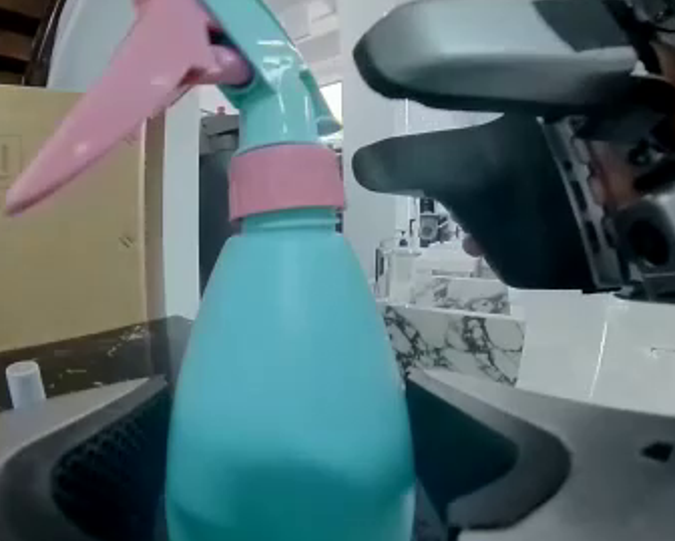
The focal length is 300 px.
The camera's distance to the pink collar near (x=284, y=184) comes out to 6 centimeters.
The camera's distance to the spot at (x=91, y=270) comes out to 27 centimeters.
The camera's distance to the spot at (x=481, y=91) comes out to 6 centimeters.
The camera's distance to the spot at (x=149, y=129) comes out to 55 centimeters.
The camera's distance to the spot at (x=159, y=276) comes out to 57 centimeters.
